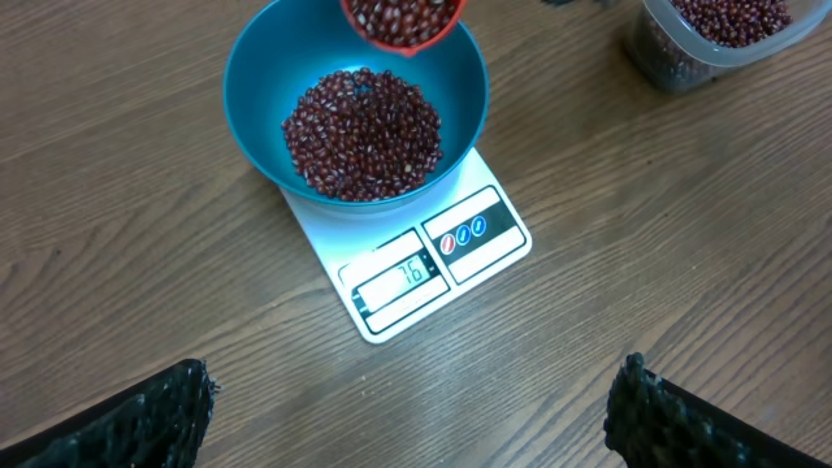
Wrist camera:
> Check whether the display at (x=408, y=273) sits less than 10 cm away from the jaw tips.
no
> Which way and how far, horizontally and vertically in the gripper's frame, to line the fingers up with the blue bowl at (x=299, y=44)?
8.7 cm to the left, then 6.1 cm up
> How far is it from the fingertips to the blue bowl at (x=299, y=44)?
29.2 cm
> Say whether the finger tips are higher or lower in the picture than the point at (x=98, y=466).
higher
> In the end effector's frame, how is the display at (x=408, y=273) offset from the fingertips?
0.6 cm to the left, then 9.5 cm down, then 20.3 cm forward
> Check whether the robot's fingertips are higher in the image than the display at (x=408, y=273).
no
